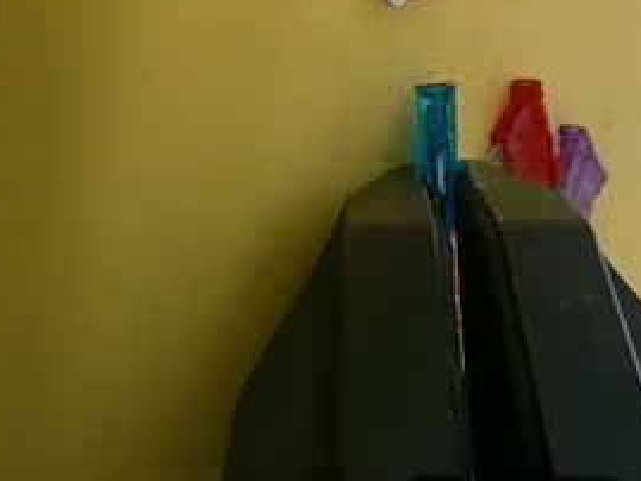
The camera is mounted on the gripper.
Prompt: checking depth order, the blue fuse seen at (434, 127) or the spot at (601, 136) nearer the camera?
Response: the blue fuse seen at (434, 127)

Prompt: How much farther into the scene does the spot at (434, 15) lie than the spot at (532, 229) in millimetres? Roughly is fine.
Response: around 41 mm

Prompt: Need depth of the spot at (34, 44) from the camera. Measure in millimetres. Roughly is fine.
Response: around 66 mm

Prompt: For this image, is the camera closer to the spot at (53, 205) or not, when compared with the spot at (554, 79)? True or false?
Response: true

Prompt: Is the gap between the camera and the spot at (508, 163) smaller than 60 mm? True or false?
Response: false

